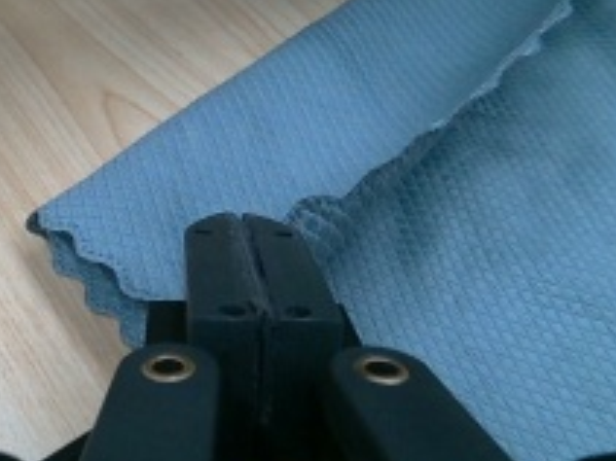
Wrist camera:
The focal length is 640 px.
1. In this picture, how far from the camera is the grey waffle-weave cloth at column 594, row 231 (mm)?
That's 171 millimeters.
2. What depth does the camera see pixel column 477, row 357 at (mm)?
The camera is 134 millimeters from pixel column 477, row 357.
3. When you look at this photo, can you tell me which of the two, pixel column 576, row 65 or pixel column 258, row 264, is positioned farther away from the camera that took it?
Looks like pixel column 576, row 65.
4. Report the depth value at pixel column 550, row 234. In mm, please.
The camera is 167 millimeters from pixel column 550, row 234.
